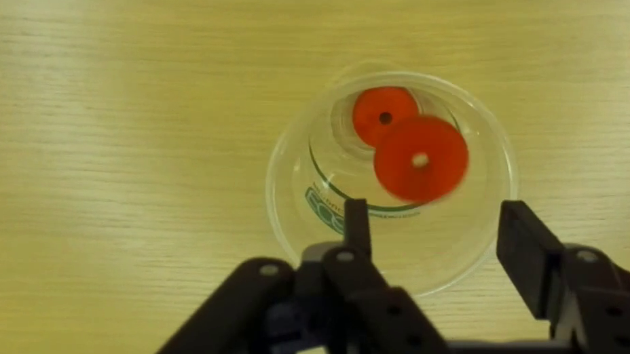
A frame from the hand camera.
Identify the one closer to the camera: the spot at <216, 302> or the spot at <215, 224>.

the spot at <216, 302>

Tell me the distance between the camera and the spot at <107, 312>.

34.4 cm

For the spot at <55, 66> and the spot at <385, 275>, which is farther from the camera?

the spot at <385, 275>

